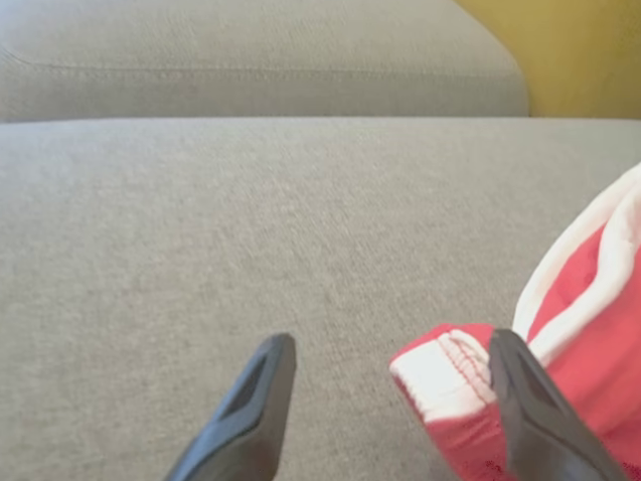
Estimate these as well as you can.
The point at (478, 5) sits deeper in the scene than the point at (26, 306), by 54.0 cm.
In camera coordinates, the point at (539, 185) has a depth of 27.6 cm.
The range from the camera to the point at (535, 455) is 7.3 cm.
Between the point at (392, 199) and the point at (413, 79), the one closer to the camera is the point at (392, 199).
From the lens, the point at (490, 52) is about 58.2 cm away.
